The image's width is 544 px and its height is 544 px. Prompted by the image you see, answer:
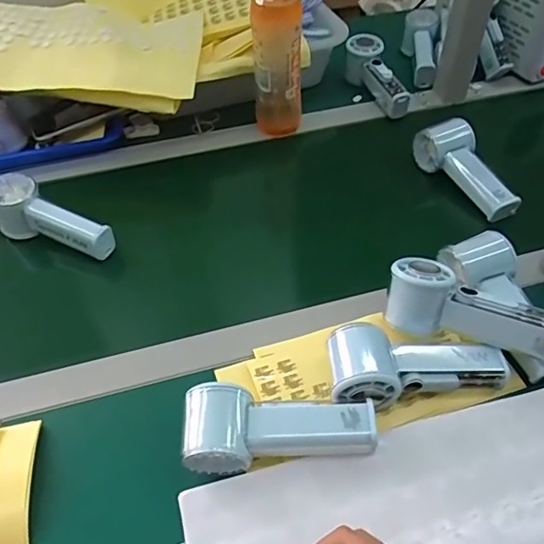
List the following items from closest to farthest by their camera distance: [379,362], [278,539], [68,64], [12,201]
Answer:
1. [278,539]
2. [379,362]
3. [12,201]
4. [68,64]

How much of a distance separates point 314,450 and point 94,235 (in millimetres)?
331

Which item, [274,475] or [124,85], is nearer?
[274,475]

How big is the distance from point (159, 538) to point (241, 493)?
7.2cm

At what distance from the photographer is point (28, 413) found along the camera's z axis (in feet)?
1.46

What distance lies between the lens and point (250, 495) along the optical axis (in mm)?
386

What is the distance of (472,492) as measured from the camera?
0.37 metres

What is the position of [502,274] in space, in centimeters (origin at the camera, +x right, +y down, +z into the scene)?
(22.5, 0.3, 48.4)

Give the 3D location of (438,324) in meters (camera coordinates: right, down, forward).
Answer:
(0.154, 0.048, 0.457)

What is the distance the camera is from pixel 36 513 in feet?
1.27

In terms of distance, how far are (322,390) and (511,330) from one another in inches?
6.67

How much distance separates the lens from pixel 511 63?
753mm

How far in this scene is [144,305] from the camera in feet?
3.96

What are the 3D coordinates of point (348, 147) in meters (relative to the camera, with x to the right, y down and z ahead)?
(0.127, -0.206, 0.826)

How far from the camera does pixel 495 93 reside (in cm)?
78.4

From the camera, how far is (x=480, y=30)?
0.66 metres

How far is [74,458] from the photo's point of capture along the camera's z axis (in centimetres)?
41.3

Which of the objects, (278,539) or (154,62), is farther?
(154,62)

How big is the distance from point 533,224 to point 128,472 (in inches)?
25.31

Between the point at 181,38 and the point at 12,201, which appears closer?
the point at 12,201

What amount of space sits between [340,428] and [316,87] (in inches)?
23.32

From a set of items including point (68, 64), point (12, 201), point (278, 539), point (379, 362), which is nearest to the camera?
point (278, 539)

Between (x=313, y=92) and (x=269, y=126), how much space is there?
0.16m
